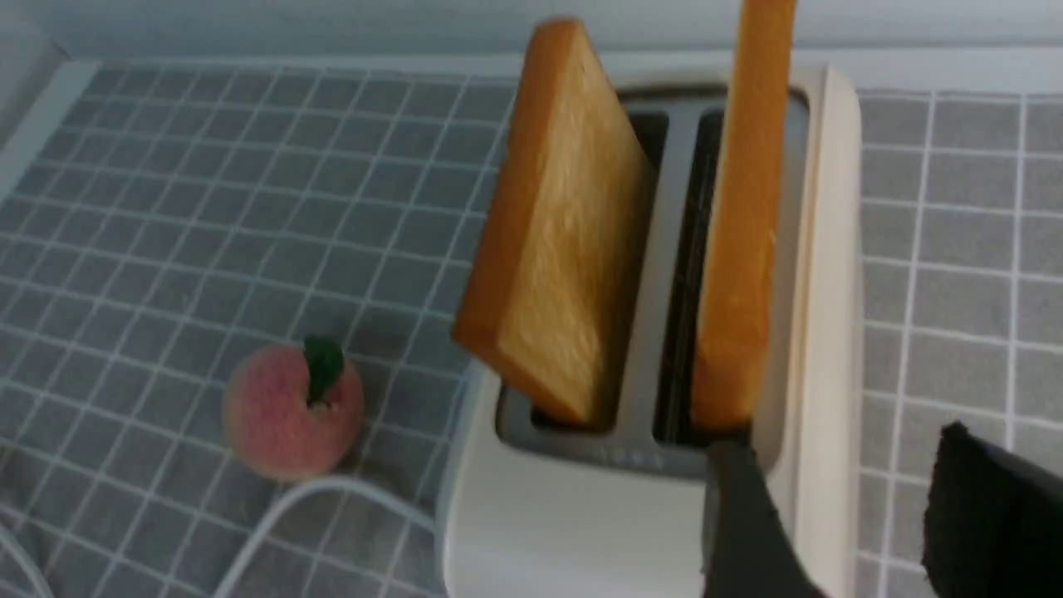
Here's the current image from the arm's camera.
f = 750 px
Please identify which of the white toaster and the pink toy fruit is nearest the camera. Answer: white toaster
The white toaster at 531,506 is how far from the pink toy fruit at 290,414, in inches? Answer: 9.3
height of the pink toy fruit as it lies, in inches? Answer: 2.7
